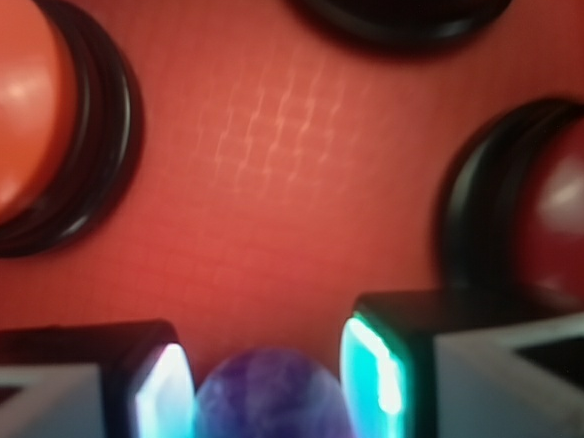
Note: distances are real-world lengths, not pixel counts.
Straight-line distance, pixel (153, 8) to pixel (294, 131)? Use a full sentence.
The vector from pixel (153, 8) to pixel (294, 131) has a length of 6.3 centimetres.
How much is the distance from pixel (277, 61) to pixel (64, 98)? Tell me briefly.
Straight-line distance, pixel (277, 61) to pixel (64, 98): 6.3 centimetres.
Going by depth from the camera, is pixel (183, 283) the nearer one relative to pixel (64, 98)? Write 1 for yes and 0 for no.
0
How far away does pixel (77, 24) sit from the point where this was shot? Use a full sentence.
Pixel (77, 24) sits 8.6 centimetres from the camera.
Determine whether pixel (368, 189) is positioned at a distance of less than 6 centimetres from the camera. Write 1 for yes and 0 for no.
0
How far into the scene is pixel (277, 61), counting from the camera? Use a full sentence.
Measured from the camera, pixel (277, 61) is 10.5 centimetres away.
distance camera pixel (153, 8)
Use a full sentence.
The camera depth at pixel (153, 8) is 10.4 centimetres.
